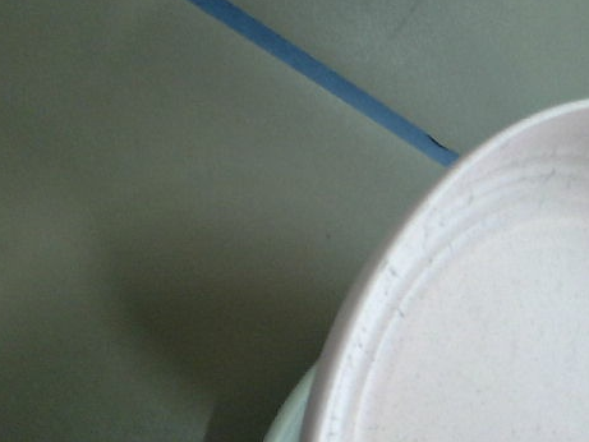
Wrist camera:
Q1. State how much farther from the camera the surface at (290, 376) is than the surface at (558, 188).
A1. ~70 millimetres.

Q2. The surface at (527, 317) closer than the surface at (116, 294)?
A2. Yes.

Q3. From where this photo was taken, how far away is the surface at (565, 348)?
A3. ~220 millimetres.

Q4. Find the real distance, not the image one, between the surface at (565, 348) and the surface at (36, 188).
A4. ~208 millimetres.

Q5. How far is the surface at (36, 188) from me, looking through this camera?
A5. ~231 millimetres.

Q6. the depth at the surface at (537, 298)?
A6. ~214 millimetres.

